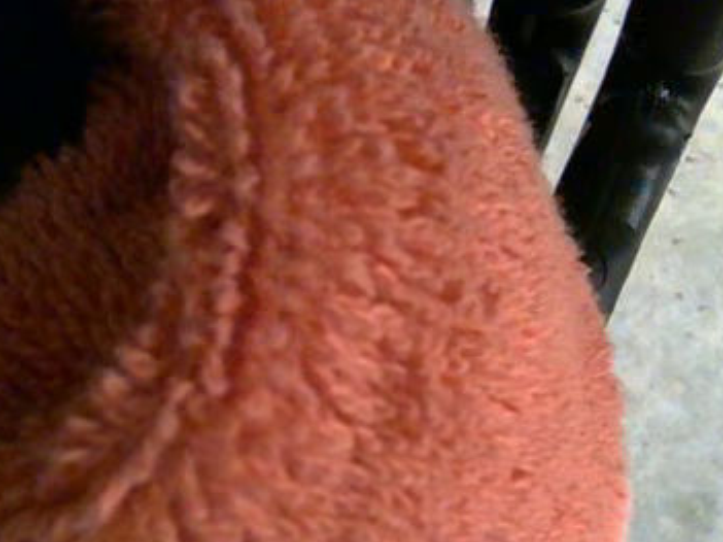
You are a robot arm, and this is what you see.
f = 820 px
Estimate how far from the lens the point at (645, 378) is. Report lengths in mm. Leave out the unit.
503
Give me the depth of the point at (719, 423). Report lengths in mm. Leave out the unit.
490
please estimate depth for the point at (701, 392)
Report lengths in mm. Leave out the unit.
496
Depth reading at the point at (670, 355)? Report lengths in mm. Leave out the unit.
504
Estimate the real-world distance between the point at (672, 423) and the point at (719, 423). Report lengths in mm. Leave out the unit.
27
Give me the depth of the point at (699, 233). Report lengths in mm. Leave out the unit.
520
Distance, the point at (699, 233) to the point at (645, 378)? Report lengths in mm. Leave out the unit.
97
